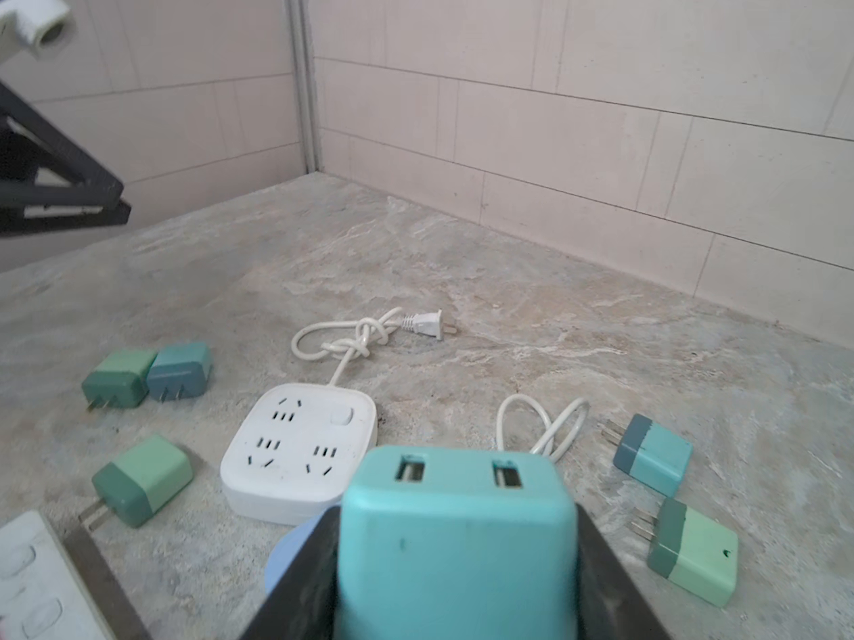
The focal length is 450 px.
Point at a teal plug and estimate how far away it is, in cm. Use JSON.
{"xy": [459, 524], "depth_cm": 7.3}
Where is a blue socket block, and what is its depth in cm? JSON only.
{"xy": [183, 364], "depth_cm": 40.0}
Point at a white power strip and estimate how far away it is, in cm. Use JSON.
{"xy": [300, 442], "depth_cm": 33.0}
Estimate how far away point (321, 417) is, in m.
0.350
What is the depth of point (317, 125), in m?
0.929
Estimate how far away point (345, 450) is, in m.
0.326
